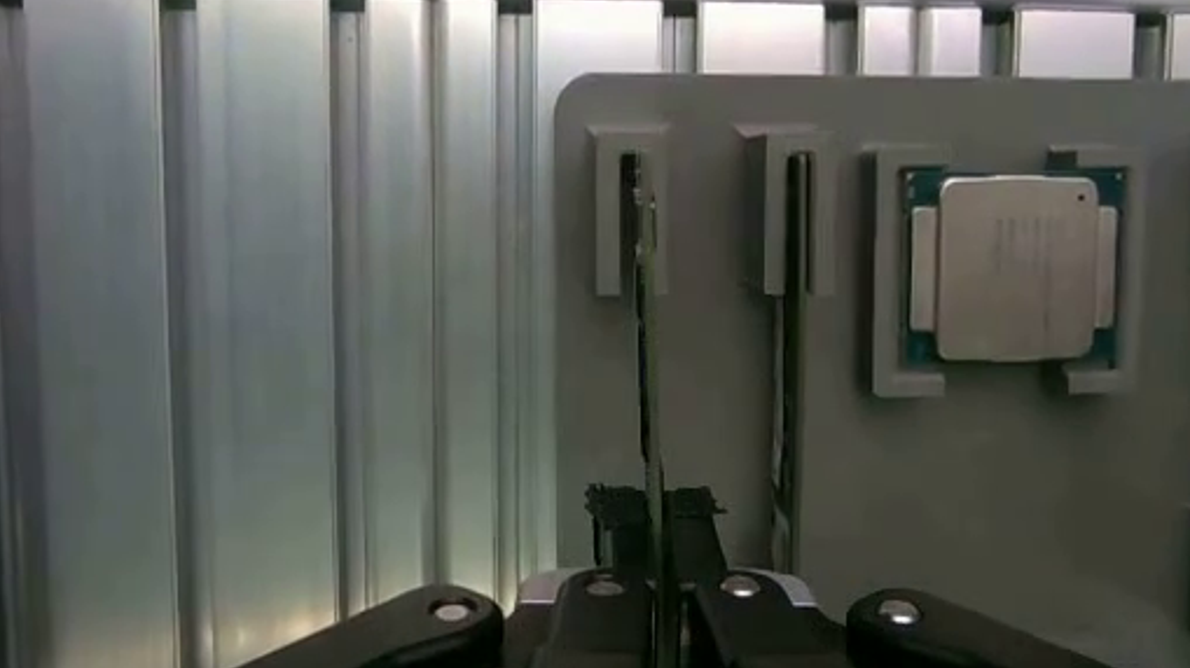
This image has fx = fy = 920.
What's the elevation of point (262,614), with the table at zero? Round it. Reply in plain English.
It's 0.00 m up.
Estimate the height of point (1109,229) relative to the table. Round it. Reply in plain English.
Its height is 0.02 m.
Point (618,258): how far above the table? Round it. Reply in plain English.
It's 0.02 m up.
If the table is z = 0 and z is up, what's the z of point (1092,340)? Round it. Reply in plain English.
It's 0.02 m up.
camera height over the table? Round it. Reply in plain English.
The camera is at 0.23 m.
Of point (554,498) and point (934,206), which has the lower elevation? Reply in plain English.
Point (554,498) is lower.
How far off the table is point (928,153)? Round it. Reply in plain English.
It's 0.02 m up.
